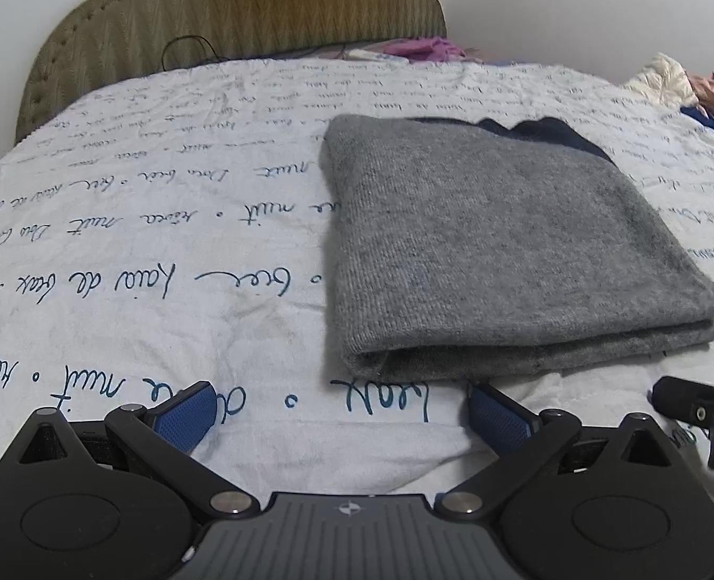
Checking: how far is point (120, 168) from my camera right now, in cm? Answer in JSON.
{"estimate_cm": 29.9}
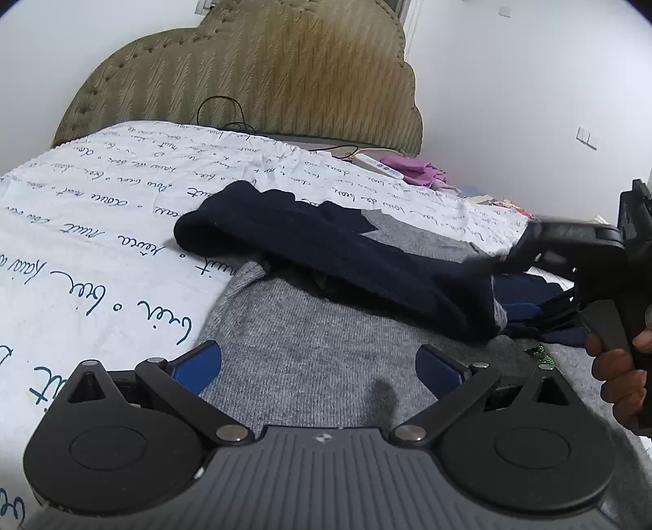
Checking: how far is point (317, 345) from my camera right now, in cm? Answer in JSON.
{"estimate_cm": 17.2}
